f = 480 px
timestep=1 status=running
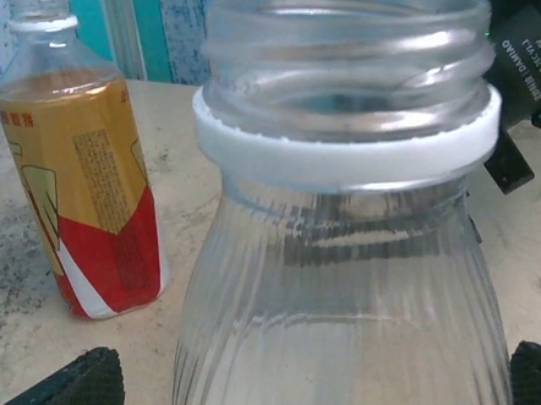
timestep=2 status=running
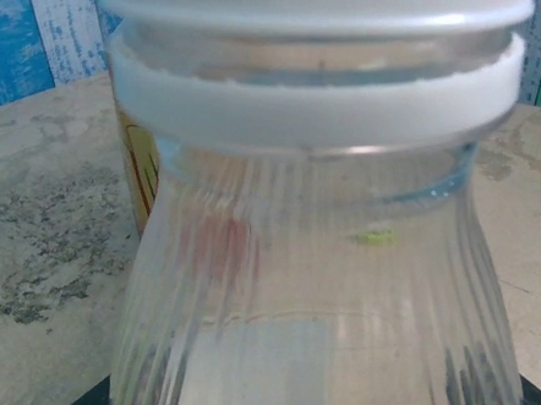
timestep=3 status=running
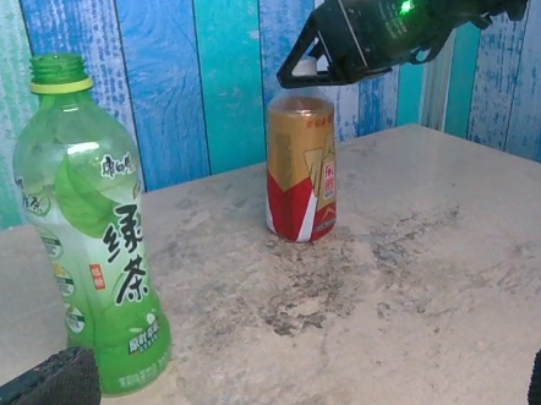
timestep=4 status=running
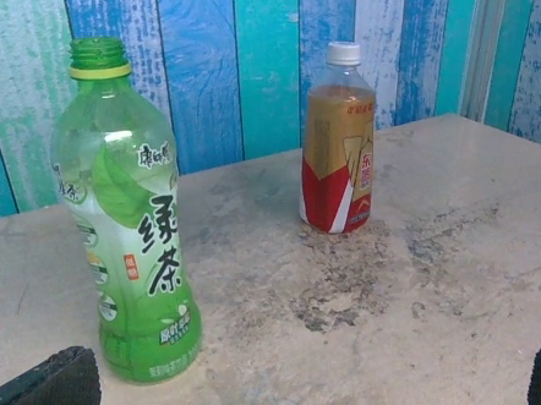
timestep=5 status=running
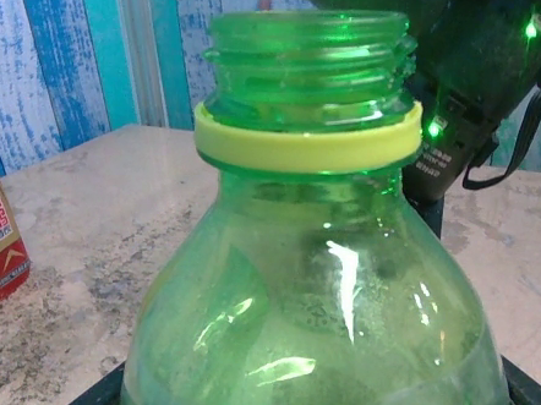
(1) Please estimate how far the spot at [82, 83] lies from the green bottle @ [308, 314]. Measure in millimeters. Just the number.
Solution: 750
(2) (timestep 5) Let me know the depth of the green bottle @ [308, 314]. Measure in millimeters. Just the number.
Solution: 60
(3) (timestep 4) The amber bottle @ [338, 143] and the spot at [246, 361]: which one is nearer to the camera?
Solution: spot at [246, 361]
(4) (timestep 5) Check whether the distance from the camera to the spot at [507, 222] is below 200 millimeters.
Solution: Nope
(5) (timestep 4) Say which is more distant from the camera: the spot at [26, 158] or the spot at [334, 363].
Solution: spot at [26, 158]
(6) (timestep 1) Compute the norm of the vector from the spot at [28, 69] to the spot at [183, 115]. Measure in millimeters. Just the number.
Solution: 388
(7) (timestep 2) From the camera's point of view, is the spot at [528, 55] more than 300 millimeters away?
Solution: Yep
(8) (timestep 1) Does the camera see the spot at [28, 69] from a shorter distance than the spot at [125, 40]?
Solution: Yep
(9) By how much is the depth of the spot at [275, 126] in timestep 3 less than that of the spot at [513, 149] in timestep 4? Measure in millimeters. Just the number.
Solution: 227
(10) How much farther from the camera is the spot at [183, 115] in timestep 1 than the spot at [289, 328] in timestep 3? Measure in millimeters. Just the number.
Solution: 242
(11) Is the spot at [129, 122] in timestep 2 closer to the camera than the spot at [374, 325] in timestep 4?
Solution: Yep
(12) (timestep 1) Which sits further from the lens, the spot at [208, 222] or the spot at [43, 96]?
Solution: spot at [208, 222]
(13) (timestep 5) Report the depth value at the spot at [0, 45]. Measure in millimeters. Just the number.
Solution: 612
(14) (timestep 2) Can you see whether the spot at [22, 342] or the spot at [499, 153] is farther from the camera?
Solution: spot at [499, 153]
